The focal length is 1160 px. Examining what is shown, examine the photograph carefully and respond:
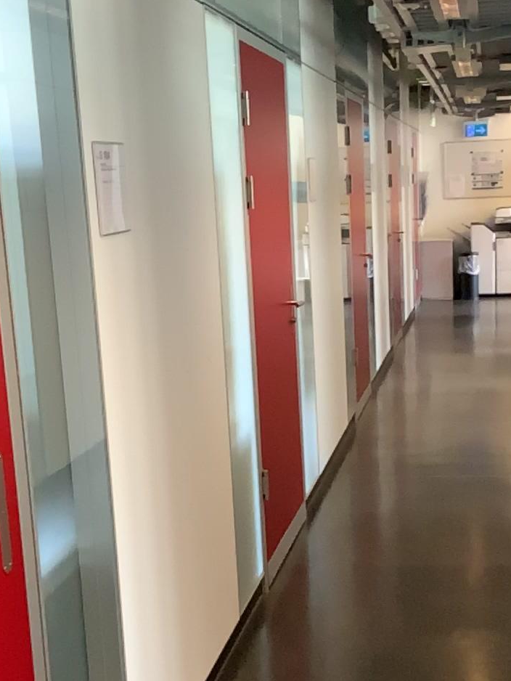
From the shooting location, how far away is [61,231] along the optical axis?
2.56 m

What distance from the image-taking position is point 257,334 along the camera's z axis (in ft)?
15.3

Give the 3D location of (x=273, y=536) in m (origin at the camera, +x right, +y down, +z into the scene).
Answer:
(0.08, 0.84, 4.90)

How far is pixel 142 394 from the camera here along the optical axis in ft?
10.2

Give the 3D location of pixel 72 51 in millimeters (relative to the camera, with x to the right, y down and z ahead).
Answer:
(-407, -643, 2656)

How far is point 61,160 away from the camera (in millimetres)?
2580

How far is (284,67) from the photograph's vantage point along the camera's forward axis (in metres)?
4.98

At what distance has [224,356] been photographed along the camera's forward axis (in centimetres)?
393

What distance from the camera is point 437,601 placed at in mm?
4303

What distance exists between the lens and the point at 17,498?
221 cm

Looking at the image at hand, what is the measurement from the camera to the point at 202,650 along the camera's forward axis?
3643 mm

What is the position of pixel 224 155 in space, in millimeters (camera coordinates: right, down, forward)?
(-108, -662, 4210)
